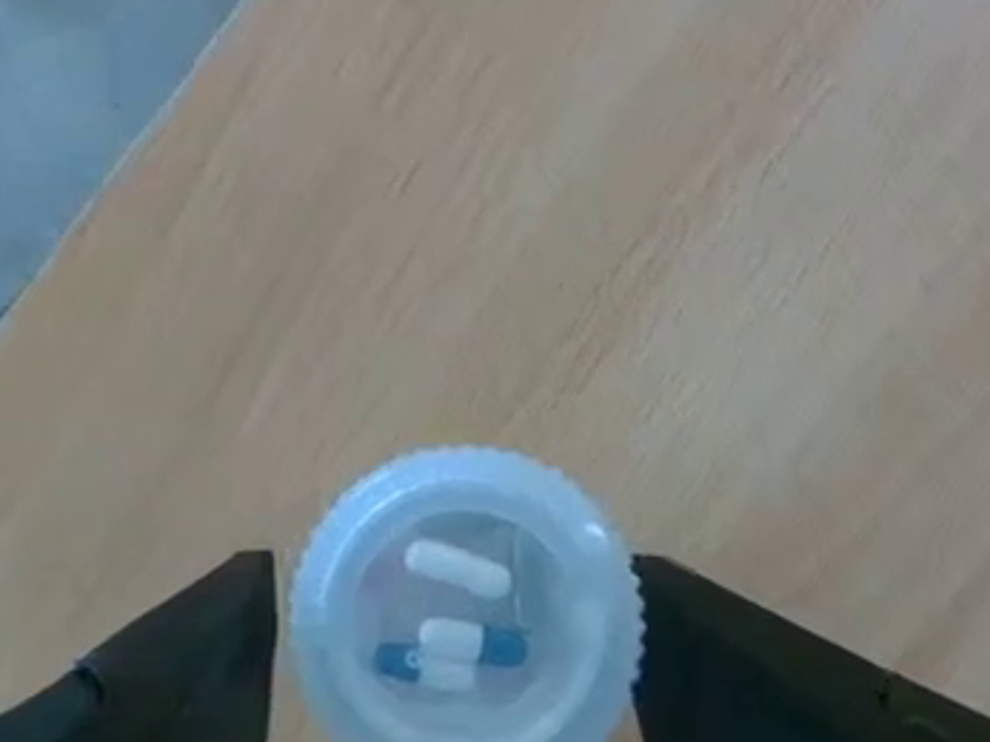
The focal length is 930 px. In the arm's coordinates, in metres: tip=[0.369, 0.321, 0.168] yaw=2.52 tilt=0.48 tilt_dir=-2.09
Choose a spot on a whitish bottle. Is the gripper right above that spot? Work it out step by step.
Whitish bottle: pixel (463, 620)
Where the gripper would land: (469, 600)
Gap right in the image ≈ -0.001 m
Gap up in the image ≈ -0.001 m
Image right, in the arm's axes = (cos(yaw), sin(yaw)) = (cos(2.52), sin(2.52)) = (-0.813, 0.582)
Image up, in the arm's axes = (-sin(yaw), cos(yaw)) = (-0.582, -0.813)
Move = gap right · image right + gap up · image up = -0.001 · (-0.813, 0.582) + (-0.001) · (-0.582, -0.813) = (0.001, 0.000) m
New position = tip + move = (0.369, 0.321) + (0.001, 0.000) = (0.370, 0.321) m
Distance to move = √(0.001² + 0.000²) = 0.001 m
Lined up (within 0.02 m)? 0.001 < 0.02, so yes
